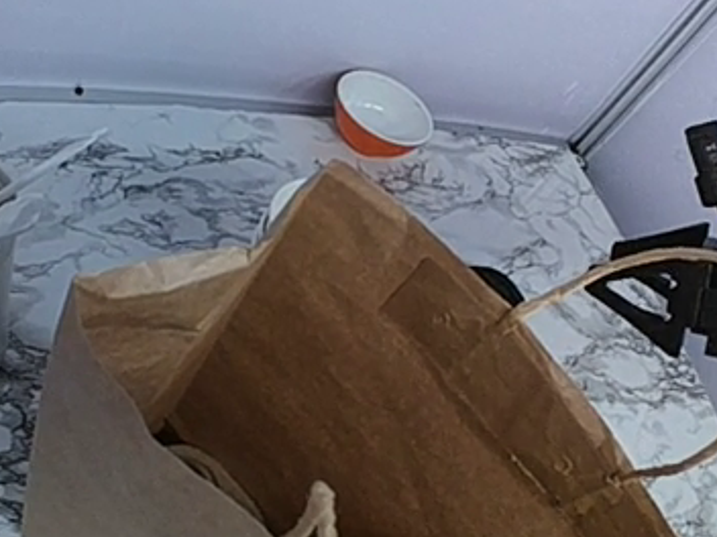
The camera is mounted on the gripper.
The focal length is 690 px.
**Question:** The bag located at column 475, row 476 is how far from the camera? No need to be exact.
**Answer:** 10 inches

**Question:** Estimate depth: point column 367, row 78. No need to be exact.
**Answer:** 30 inches

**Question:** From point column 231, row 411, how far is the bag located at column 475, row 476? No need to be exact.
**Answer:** 4 inches

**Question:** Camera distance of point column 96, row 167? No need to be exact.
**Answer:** 23 inches

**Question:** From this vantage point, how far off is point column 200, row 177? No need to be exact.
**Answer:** 25 inches

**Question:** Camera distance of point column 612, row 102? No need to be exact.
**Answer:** 39 inches

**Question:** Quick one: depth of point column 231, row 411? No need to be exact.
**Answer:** 11 inches

